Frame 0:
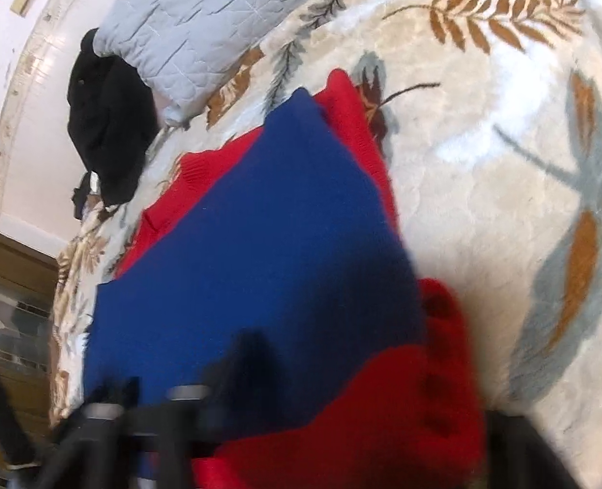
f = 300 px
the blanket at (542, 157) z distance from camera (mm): 92
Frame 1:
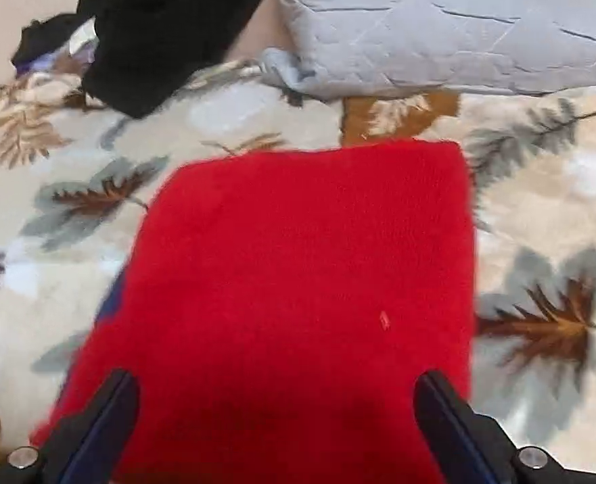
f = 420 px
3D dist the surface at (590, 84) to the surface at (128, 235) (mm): 504
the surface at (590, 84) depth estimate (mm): 359
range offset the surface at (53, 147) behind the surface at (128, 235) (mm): 132
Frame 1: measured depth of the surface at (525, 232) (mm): 276
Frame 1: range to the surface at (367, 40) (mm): 375
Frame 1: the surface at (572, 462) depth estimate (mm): 159
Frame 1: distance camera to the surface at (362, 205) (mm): 247
